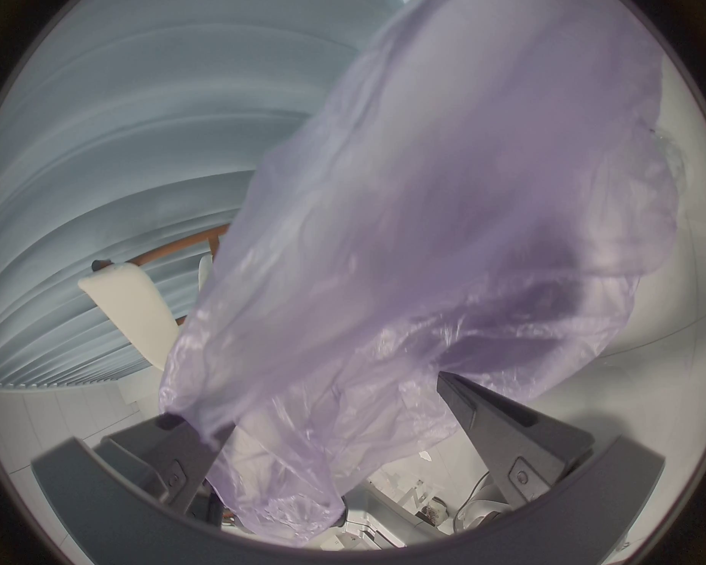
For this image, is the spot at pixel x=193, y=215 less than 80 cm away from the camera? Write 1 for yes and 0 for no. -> 1
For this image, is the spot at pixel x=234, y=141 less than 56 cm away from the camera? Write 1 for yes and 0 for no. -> 1
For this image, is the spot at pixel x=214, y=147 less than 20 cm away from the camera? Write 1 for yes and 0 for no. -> 0
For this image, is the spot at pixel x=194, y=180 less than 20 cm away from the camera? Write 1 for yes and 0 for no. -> 0
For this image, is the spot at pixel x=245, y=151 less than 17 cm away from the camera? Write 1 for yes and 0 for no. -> 0
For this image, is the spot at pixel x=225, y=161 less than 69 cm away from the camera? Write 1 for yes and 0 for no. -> 1
